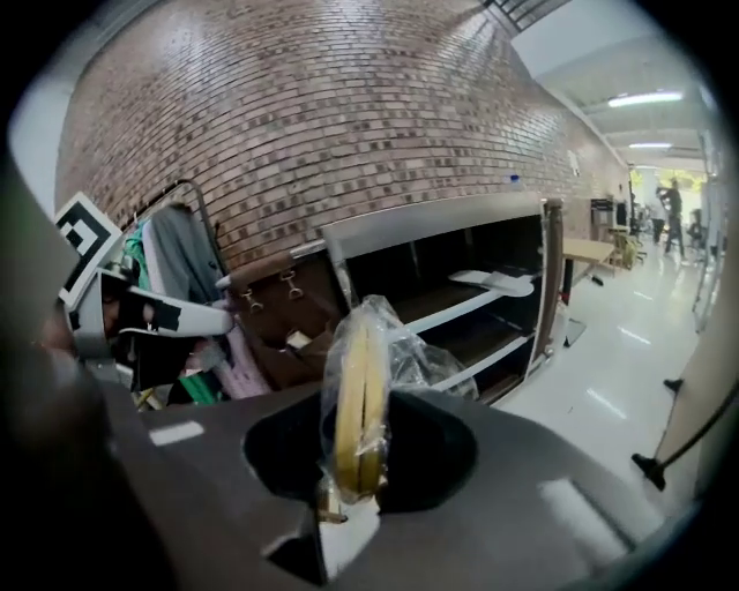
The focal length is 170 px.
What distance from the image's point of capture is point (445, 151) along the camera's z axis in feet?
2.65

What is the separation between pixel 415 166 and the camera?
808 millimetres

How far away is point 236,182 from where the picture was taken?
2.117 ft

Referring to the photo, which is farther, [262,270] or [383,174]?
[383,174]

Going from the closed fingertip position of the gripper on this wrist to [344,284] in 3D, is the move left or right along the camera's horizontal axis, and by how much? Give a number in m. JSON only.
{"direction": "left", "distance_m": 0.049}

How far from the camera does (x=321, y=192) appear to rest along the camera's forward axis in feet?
2.49

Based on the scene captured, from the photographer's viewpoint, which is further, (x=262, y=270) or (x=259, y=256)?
(x=259, y=256)

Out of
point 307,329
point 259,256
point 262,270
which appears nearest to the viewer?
point 262,270

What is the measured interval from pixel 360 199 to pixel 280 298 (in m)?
0.67

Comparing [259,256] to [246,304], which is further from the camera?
[259,256]

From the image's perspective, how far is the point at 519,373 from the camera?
29.48 inches

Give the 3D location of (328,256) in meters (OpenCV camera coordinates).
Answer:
(-0.093, -0.084, 0.379)

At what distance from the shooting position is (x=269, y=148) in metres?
0.63

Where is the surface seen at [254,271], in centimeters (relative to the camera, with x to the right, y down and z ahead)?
(-24.7, -4.8, 33.2)

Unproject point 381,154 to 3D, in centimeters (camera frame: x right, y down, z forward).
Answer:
(5.9, -72.4, 75.7)

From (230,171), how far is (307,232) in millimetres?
529

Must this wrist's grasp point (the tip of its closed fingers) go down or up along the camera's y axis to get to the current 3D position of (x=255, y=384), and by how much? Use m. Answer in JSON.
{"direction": "down", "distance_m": 0.289}

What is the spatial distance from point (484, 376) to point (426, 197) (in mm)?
1057

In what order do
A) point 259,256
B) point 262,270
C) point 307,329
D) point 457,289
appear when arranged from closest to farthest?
point 262,270, point 307,329, point 457,289, point 259,256

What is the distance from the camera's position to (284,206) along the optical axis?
29.14 inches

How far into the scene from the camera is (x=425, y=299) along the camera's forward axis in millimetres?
611

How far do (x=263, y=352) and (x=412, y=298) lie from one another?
51.8 cm

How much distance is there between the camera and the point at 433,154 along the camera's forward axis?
80.3 cm

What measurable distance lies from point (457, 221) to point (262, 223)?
83.7cm

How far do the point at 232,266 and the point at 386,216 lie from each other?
2.773 ft

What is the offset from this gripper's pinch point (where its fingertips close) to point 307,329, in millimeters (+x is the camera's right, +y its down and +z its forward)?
(-150, 36, 314)

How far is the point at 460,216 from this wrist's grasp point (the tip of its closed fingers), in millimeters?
446
